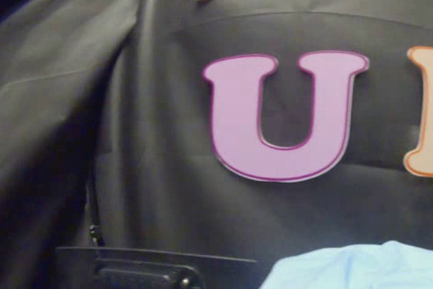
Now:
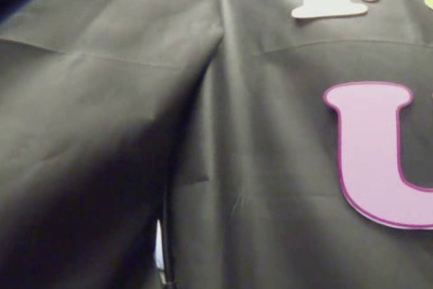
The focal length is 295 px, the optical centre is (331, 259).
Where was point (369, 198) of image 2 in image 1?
[234, 156]
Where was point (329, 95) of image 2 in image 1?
[207, 71]
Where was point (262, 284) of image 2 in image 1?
[158, 224]
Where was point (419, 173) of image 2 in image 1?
[276, 133]
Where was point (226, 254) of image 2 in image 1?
[131, 204]
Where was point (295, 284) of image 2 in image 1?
[181, 224]
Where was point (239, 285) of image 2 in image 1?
[141, 226]
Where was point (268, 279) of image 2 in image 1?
[162, 220]
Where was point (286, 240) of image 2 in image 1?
[173, 191]
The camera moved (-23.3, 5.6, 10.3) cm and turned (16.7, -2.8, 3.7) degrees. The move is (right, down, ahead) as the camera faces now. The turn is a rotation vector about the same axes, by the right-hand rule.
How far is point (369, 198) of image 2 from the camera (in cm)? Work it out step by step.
In image 1: (234, 156)
Lens distortion: too large to triangulate
Depth ~ 46.2 cm
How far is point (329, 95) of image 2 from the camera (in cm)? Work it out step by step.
In image 1: (207, 71)
Lens distortion: too large to triangulate
Depth ~ 43.6 cm
